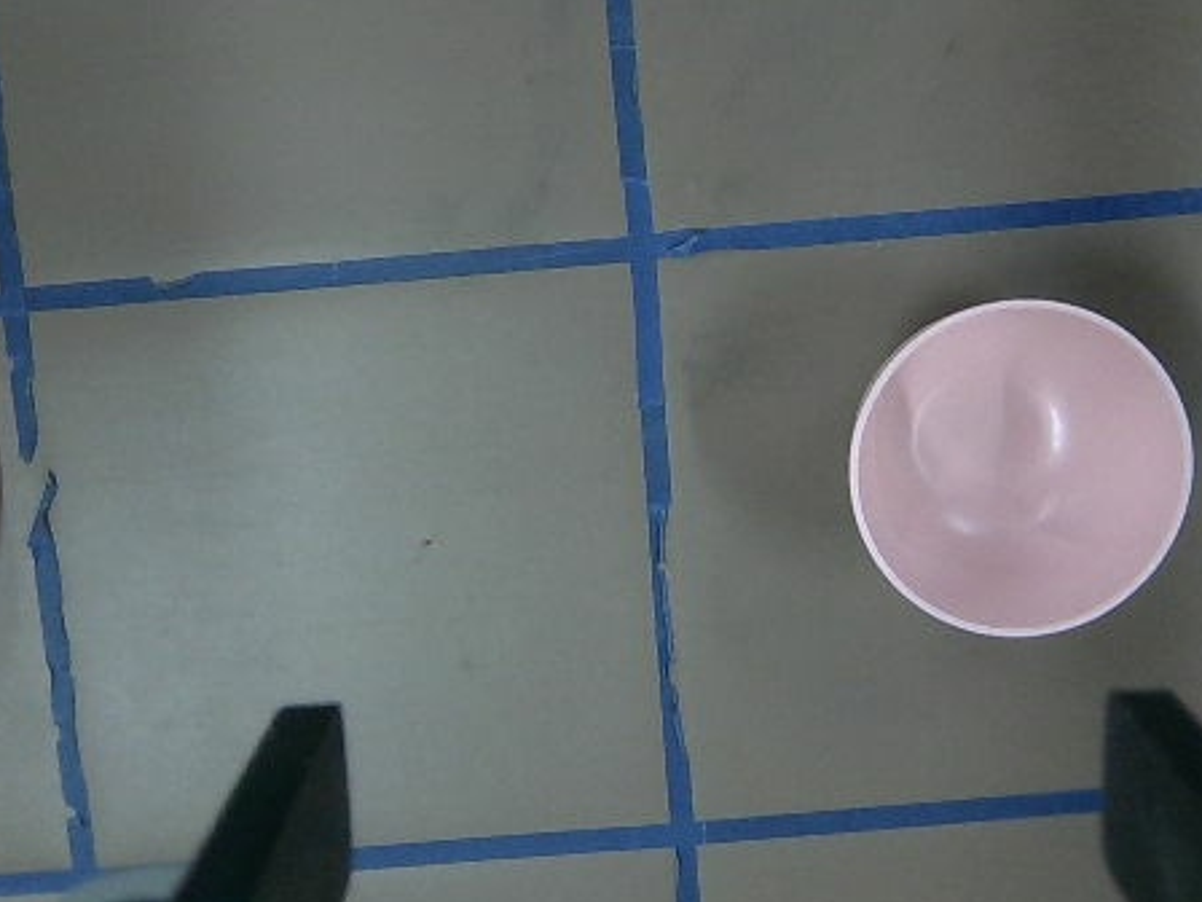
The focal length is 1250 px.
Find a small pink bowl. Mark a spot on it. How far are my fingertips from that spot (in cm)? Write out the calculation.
Where the fingertips would meet: pixel (717, 727), depth ≈ 16.0 cm
Small pink bowl: pixel (1023, 436), depth ≈ 48.6 cm
Ahead = object depth - fingertip depth = 48.6 - 16.0 = 32.6 cm
Right of the fingertips ≈ 14.4 cm
Down from the fingertips ≈ 0.4 cm
Total distance = √(ahead² + right² + down²) = √(32.6² + 14.4² + 0.4²) = 35.6 cm
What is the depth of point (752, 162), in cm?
48.0
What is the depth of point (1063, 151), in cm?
48.0
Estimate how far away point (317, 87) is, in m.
0.48
